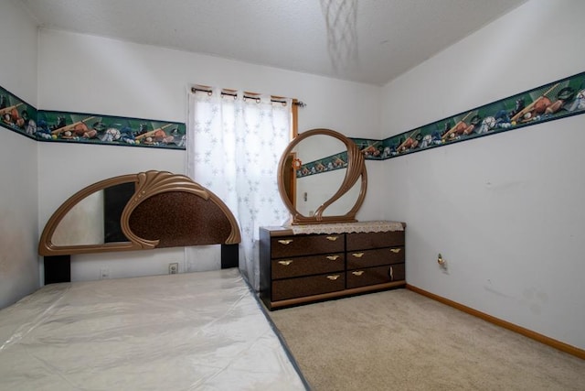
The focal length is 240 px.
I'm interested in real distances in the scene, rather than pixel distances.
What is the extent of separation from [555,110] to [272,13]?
2018mm

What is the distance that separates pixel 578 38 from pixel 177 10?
8.63 feet

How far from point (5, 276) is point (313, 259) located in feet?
7.01

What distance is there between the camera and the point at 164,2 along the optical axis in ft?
5.59

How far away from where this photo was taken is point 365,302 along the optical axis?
229 cm

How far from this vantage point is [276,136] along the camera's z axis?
2.53 metres

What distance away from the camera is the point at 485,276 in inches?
76.6

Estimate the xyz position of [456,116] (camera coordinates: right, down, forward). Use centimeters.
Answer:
(147, -70, 217)

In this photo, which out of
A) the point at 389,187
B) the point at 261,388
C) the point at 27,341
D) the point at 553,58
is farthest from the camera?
the point at 389,187

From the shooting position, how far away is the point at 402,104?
9.09 ft

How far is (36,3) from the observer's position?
1.68 m

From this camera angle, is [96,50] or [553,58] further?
[96,50]

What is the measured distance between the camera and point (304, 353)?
1542 millimetres

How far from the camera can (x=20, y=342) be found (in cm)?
104

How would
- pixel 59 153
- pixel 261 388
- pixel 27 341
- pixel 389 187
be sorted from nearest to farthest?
pixel 261 388, pixel 27 341, pixel 59 153, pixel 389 187

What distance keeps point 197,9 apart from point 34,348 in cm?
216

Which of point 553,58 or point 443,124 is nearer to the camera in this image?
point 553,58

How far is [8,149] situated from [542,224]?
11.7 feet

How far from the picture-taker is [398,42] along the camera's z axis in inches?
85.7

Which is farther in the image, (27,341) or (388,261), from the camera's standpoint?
(388,261)

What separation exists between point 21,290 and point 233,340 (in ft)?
5.62

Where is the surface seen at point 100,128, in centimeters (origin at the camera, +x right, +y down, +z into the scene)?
(-160, -55, 201)

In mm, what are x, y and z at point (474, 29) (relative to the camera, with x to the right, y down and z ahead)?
(1511, -1370, 2008)
